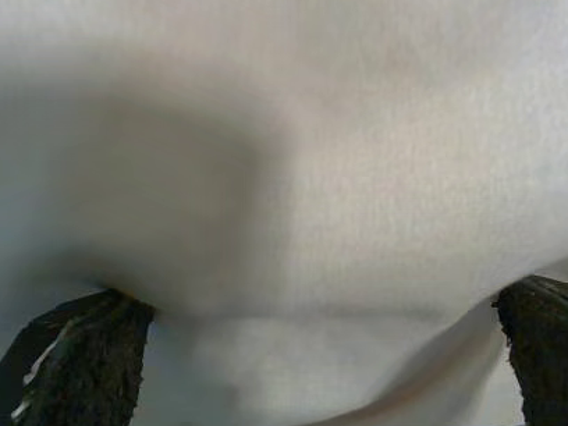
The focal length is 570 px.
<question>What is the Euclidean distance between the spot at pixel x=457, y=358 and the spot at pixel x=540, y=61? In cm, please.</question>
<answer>5.7 cm</answer>
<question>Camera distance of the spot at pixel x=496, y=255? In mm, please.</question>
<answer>86 mm</answer>
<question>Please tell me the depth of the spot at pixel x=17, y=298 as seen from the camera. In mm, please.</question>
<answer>89 mm</answer>
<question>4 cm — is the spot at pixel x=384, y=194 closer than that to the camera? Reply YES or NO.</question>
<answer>NO</answer>
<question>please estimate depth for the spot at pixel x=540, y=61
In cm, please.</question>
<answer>7.6 cm</answer>
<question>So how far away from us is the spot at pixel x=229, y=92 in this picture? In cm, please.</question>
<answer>7.3 cm</answer>
